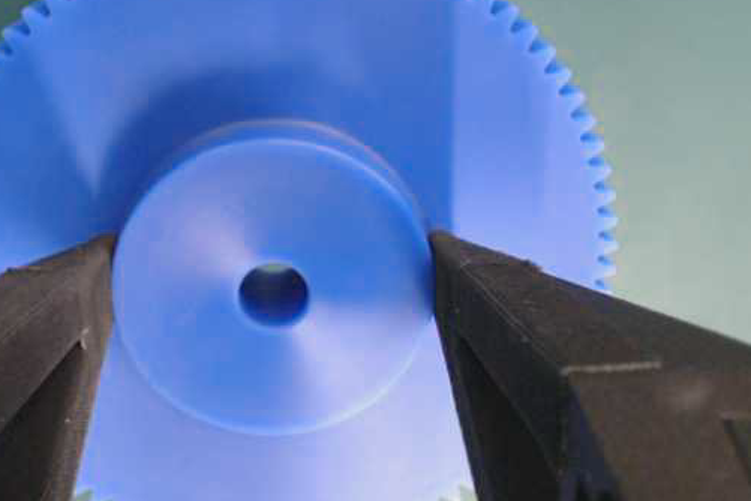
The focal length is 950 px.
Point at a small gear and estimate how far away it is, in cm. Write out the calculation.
Pixel: (267, 104)
Endpoints: (111, 341), (541, 40)
Size in pixels = sqrt((541 - 111)^2 + (341 - 40)^2) = 525 px
True size ≈ 9.1 cm
Distance = focal length * true size / size in pixels = 950 * 9.1 / 525 = 16.5 cm
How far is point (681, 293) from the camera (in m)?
0.258
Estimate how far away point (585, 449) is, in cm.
9.0
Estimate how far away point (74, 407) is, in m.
0.144
